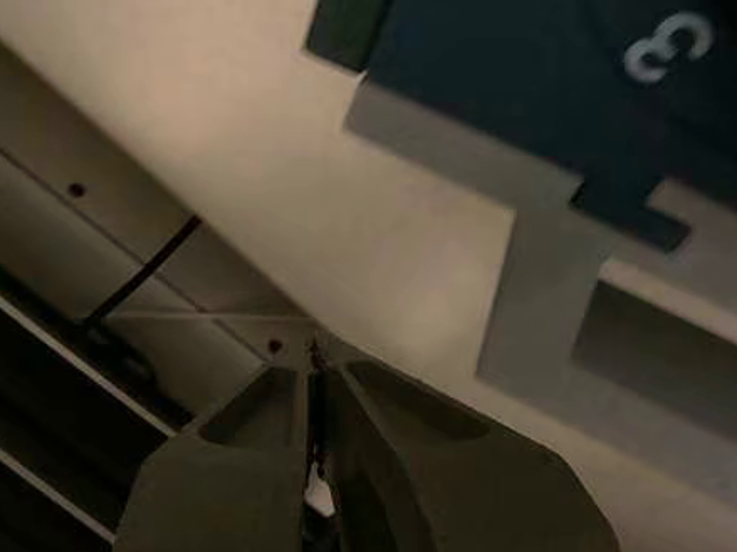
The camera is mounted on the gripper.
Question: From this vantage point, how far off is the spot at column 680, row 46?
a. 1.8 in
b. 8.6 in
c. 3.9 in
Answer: c

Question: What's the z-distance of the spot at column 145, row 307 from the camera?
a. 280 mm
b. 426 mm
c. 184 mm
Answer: b

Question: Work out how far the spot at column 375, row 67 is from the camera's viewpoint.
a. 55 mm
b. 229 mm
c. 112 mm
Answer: c

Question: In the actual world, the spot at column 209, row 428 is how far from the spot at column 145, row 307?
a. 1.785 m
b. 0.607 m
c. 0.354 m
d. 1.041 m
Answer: c

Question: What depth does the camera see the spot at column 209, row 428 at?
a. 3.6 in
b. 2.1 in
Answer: a

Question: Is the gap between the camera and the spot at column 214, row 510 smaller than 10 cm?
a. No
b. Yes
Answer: b

